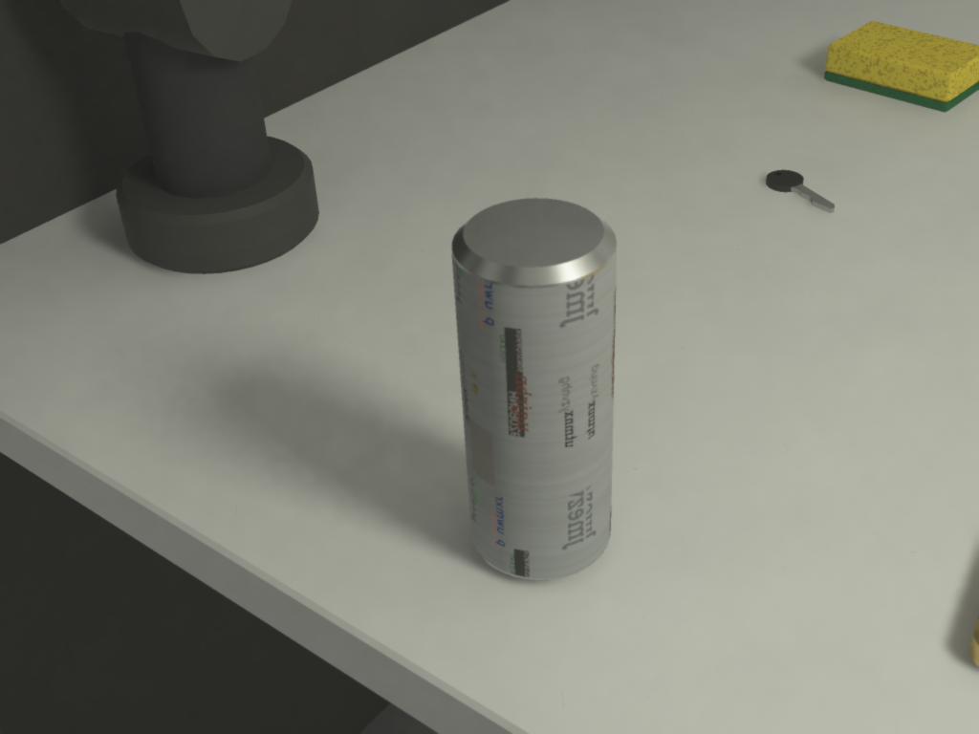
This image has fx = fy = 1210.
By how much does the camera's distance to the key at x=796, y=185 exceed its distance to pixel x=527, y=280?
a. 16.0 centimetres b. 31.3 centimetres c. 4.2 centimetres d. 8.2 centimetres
b. 31.3 centimetres
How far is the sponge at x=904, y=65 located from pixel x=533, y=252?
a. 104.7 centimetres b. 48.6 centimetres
b. 48.6 centimetres
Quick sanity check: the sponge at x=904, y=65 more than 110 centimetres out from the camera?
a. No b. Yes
a. No
